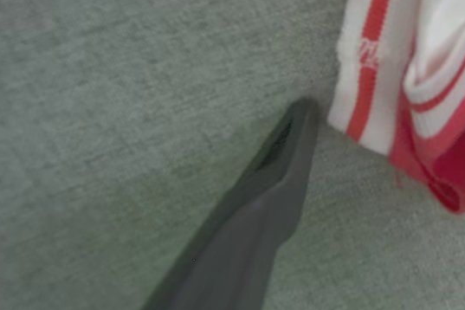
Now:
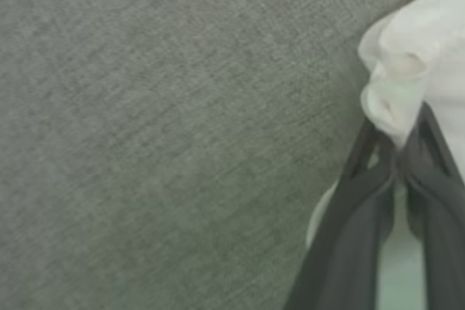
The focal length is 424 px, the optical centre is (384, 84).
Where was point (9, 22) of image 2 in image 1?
out of view
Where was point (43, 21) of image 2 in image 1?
out of view
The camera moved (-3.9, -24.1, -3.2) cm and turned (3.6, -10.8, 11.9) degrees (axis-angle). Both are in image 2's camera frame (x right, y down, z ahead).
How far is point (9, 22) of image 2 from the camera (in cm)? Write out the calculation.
In image 1: out of view, so can't triangulate
Estimated depth ≈ 8.9 cm
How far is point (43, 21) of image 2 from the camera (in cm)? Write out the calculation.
In image 1: out of view, so can't triangulate
Estimated depth ≈ 8.9 cm
